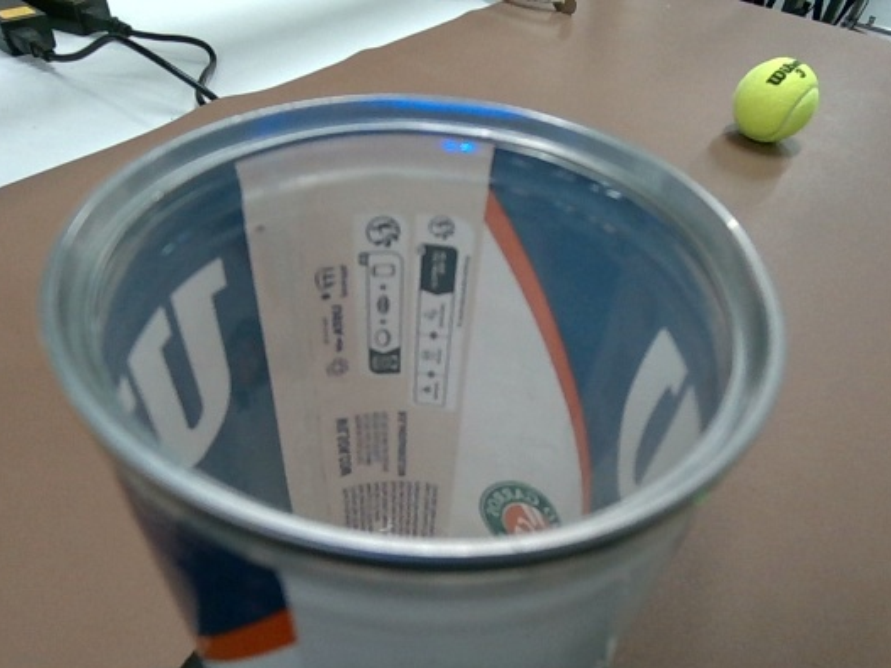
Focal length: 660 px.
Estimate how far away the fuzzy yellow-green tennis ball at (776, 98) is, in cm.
57.3
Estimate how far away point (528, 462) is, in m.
0.143
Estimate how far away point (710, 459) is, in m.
0.073
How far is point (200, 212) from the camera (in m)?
0.103
